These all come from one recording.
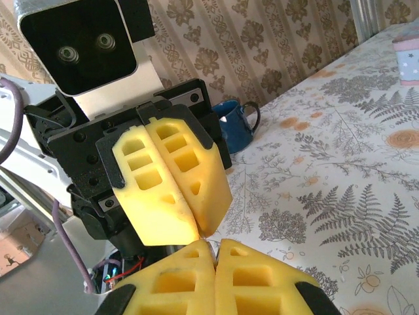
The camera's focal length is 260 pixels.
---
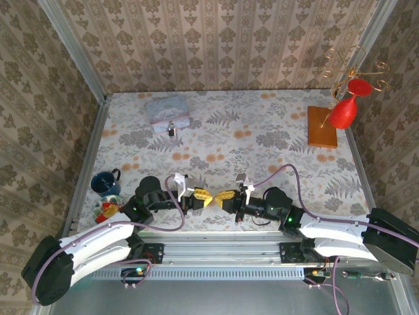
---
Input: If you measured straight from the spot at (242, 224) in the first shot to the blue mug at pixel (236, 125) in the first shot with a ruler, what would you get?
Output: ~208 mm
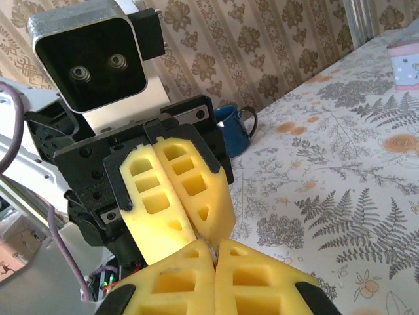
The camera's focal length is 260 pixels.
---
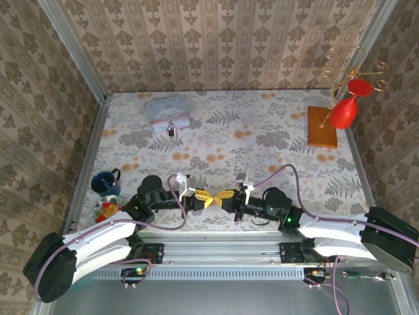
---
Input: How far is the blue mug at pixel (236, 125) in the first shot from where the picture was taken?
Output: ~495 mm
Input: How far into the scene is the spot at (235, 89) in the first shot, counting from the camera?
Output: ~706 mm
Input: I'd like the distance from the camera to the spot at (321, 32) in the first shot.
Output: ~718 mm
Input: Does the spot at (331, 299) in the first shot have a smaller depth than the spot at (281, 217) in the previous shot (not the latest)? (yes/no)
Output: yes
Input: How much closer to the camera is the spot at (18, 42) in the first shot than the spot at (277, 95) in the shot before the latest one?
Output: 206 mm
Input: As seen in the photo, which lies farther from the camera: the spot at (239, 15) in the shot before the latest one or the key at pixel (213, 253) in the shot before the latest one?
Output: the spot at (239, 15) in the shot before the latest one
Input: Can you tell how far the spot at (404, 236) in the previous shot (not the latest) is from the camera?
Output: ~244 mm
